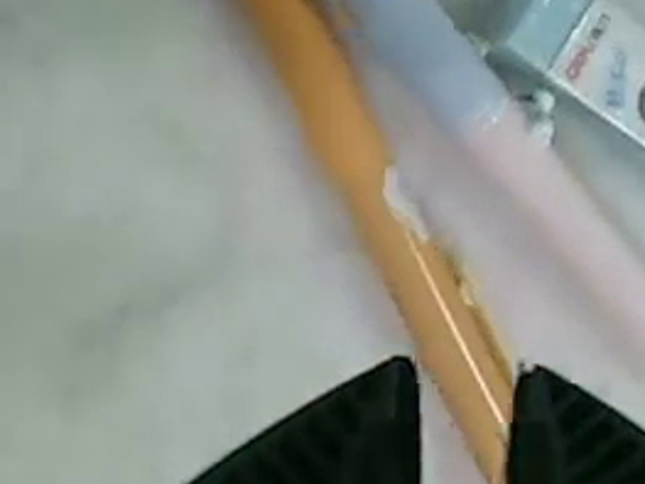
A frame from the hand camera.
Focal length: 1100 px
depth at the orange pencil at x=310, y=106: 17.9 centimetres
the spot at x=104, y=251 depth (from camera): 18.5 centimetres
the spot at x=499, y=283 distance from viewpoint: 19.2 centimetres
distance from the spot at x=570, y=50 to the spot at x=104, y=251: 8.3 centimetres
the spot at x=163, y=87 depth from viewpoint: 18.3 centimetres
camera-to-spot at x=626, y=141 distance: 19.1 centimetres
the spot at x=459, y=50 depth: 17.8 centimetres
